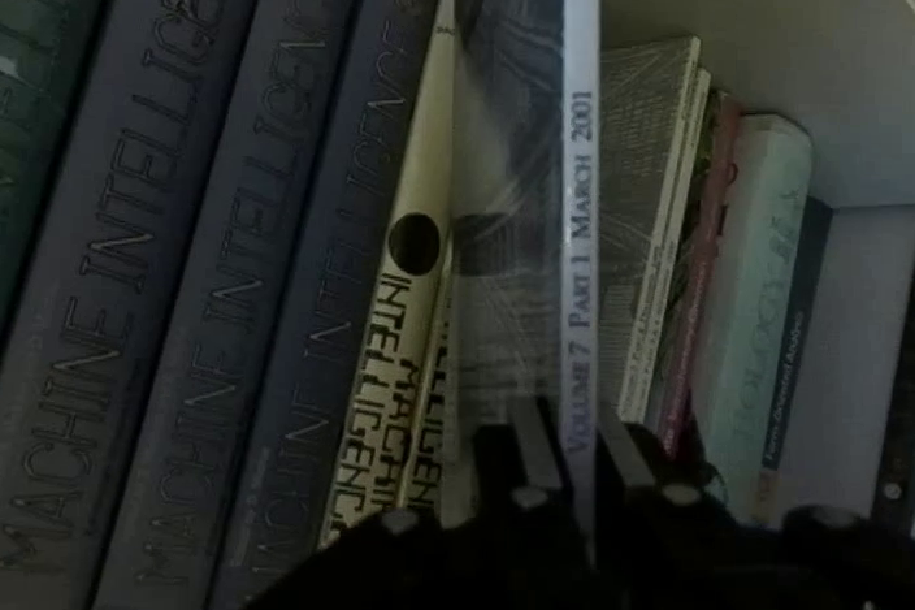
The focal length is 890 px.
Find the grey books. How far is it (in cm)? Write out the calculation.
Position in the image: (129, 273)
Endpoints: (44, 223), (181, 264)
Span in pixels = sqrt((181 - 44)^2 + (264 - 223)^2) = 143 px
Physical span ≈ 4.1 cm
Depth = focal length * physical span / span in pixels = 890 * 4.1 / 143 = 25.5 cm
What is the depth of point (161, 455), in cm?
27.0
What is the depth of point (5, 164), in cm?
23.5
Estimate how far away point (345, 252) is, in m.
0.311
